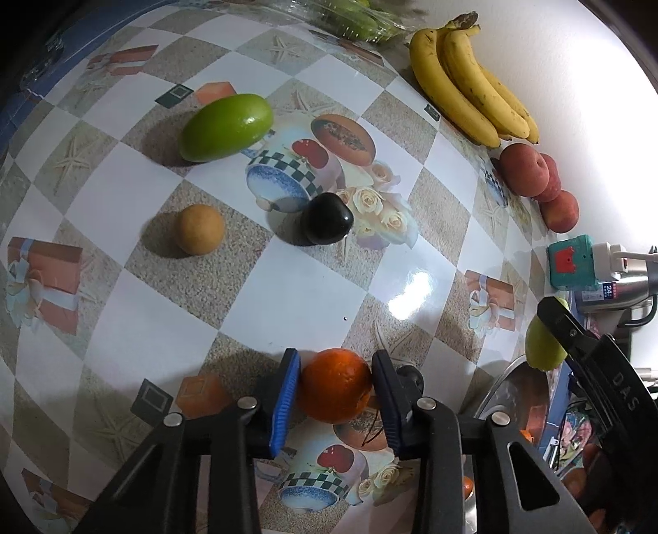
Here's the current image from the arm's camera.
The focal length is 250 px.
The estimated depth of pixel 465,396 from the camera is 191 mm.
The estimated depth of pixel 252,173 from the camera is 137 mm.
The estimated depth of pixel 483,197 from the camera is 223 mm.
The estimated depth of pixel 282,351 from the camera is 136 mm.
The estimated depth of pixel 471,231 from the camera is 208 mm.
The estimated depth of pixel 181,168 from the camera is 120 mm.
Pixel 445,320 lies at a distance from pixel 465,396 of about 78 mm.
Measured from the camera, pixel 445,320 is 185 mm away.
